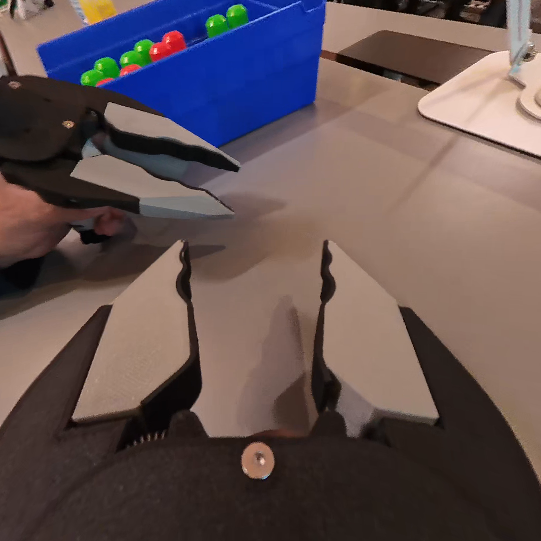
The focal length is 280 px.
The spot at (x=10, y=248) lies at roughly 8.0 in from the camera.
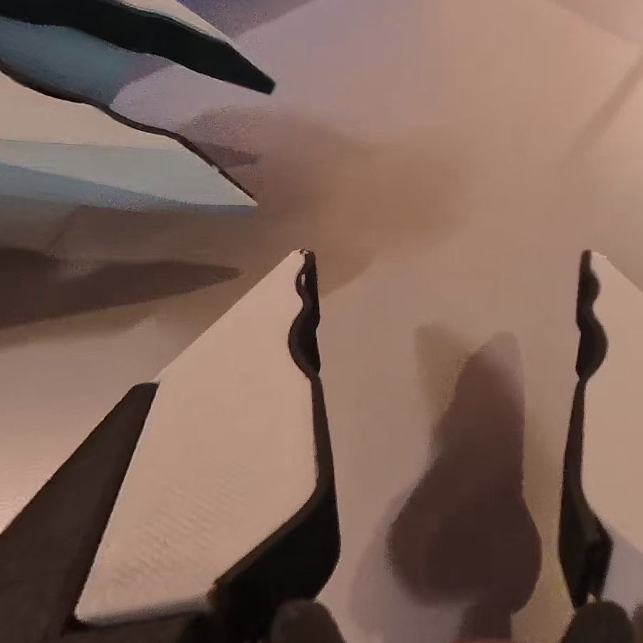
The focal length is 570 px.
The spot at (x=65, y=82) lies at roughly 8.0 in from the camera.
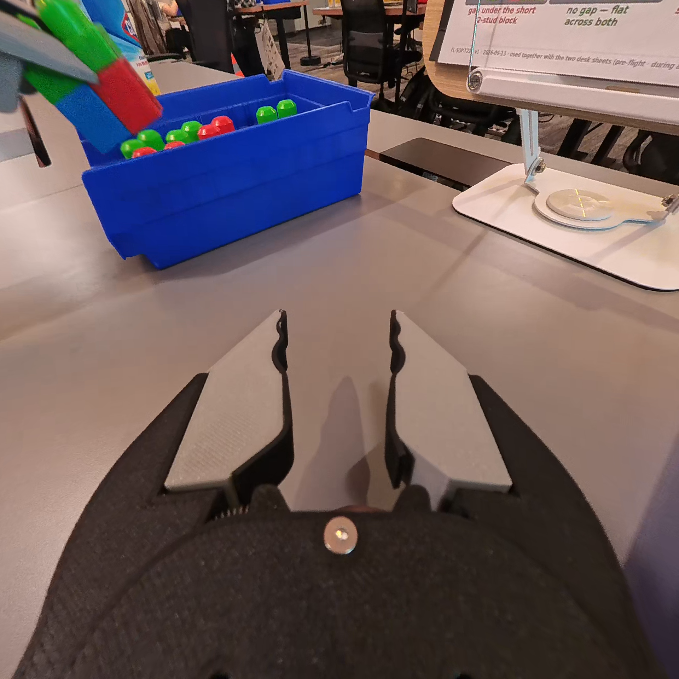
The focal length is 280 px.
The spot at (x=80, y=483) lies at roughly 6.8 in from the camera.
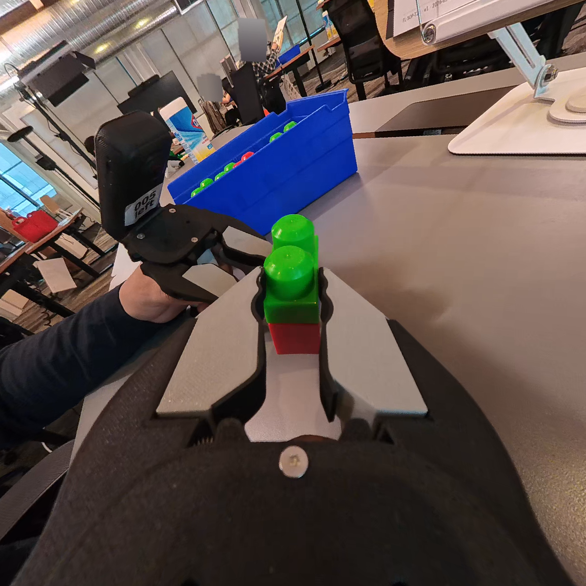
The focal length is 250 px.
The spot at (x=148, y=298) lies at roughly 10.0 in from the camera.
